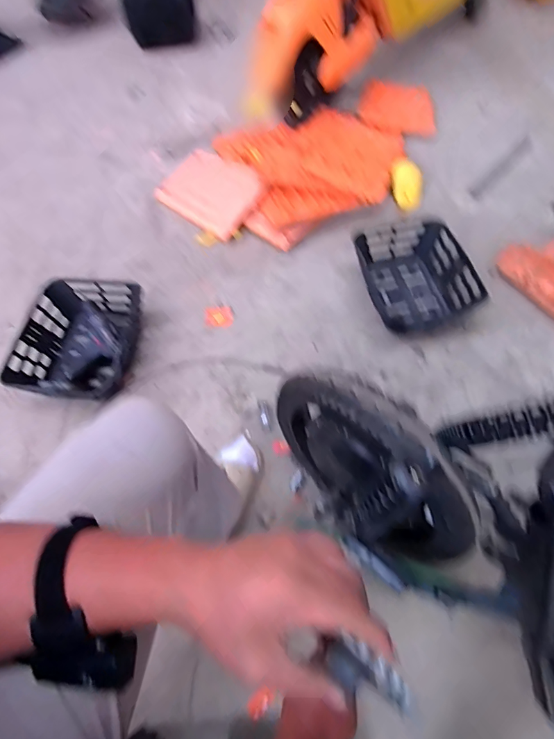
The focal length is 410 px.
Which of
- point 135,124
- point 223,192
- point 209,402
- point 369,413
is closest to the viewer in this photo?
point 369,413

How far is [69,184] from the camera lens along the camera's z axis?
4.117 feet

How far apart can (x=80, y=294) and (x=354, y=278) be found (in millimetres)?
715

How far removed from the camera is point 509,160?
1298 millimetres

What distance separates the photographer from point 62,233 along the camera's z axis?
120.3cm

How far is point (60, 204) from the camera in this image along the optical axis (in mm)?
1235

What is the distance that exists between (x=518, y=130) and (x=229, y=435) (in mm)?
1393

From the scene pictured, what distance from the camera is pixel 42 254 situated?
118.4 cm

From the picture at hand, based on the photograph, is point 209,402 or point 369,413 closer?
point 369,413

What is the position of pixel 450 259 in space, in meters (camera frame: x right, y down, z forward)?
(0.447, -0.284, 1.046)

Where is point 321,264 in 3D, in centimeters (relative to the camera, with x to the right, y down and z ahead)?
(12.5, -29.1, 113.0)

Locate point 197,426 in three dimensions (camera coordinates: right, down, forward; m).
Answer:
(-0.185, 0.132, 0.944)

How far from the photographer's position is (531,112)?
1.41 m

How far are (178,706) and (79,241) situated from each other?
45.78 inches

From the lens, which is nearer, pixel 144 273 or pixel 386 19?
pixel 144 273

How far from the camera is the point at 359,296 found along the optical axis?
1.10 metres

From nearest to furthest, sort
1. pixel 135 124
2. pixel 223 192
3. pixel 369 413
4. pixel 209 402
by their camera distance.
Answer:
pixel 369 413, pixel 209 402, pixel 223 192, pixel 135 124

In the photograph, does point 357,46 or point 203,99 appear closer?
point 357,46

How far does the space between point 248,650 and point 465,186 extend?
1383 millimetres

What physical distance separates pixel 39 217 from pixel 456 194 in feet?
4.14

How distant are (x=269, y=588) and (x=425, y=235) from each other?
106.2 centimetres

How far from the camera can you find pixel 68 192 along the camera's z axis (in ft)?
4.09

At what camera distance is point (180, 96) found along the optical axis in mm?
1623
